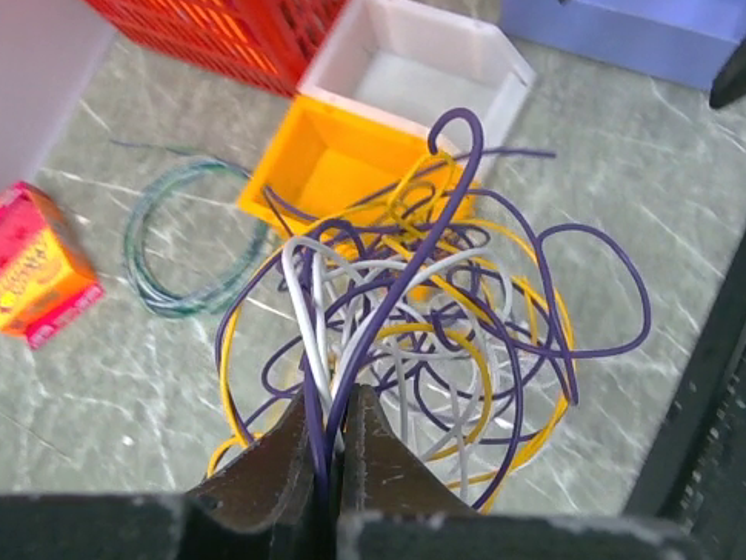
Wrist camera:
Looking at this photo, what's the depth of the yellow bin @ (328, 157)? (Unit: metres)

Depth: 0.61 m.

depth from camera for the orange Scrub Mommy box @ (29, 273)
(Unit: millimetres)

The orange Scrub Mommy box @ (29, 273) sits about 613 mm away.

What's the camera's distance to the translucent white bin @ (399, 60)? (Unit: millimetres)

The camera is 620 mm from the translucent white bin @ (399, 60).

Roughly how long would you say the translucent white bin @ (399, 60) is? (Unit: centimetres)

I'd say 19 cm.

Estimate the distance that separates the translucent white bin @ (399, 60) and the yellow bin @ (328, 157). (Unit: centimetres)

Roughly 13 cm.

